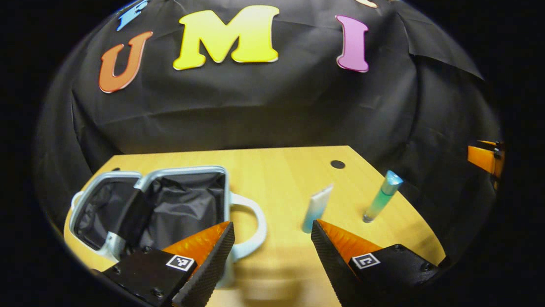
<question>The white-blue tube located at (317, 208) nearer to the lens than the small suitcase located at (157, 210)? Yes or no?</question>
<answer>yes</answer>
<question>The spot at pixel (306, 197) nearer to the lens than the green-blue tube located at (382, 197)? Yes or no?</question>
<answer>no</answer>
<question>The spot at pixel (343, 269) nearer to the lens than the spot at pixel (302, 193)? Yes or no?</question>
<answer>yes</answer>
<question>The spot at pixel (403, 170) nearer to the lens than the spot at pixel (184, 82)? Yes or no?</question>
<answer>no</answer>
<question>How far back from the lens is the spot at pixel (259, 154)? A rough figure will do.</question>
<answer>21 inches</answer>
<question>Guess how far the spot at pixel (227, 139) is from the lens. A rough figure will do.</question>
<answer>21 inches</answer>
